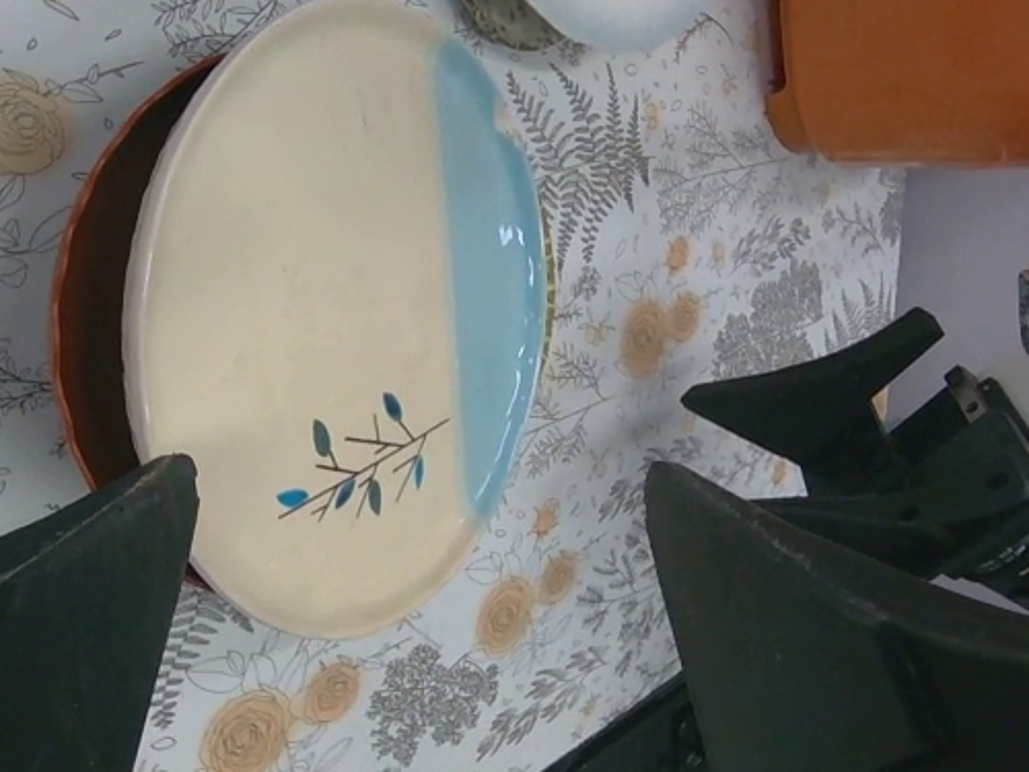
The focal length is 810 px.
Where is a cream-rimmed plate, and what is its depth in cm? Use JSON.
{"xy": [334, 309], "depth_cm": 25.3}
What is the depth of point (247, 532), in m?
0.230
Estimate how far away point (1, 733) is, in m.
0.083
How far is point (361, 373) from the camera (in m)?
0.267
